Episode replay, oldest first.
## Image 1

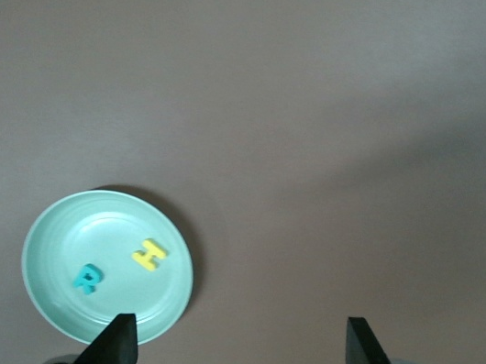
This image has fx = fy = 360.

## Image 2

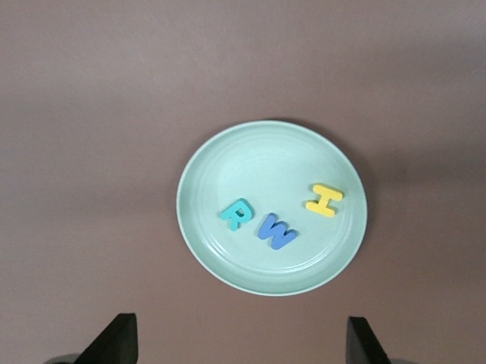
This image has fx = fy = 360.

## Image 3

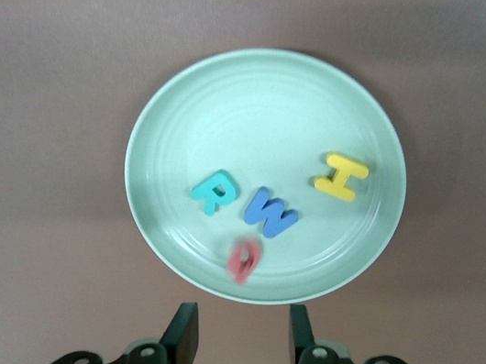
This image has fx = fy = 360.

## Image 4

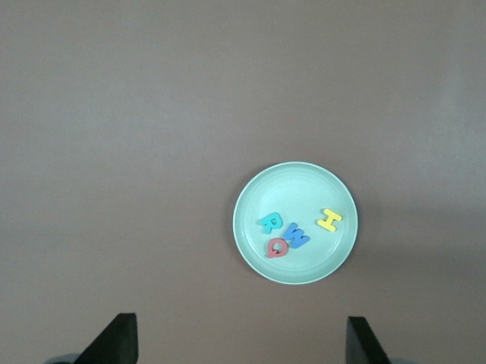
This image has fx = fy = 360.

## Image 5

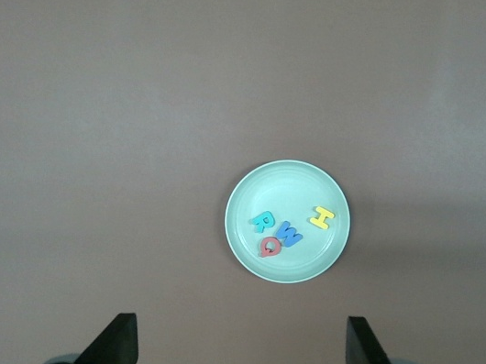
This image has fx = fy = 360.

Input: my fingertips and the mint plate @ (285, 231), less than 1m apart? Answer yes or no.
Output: Yes
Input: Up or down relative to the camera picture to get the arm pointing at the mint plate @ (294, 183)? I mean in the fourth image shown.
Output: Up
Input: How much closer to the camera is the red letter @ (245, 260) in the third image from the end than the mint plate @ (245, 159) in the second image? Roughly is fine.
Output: 0.07m
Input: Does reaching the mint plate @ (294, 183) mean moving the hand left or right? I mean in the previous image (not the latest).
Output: Right
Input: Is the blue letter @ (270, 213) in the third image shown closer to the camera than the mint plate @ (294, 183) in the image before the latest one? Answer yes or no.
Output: Yes
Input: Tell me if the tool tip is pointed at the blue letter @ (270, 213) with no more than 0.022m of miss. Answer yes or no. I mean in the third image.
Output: No
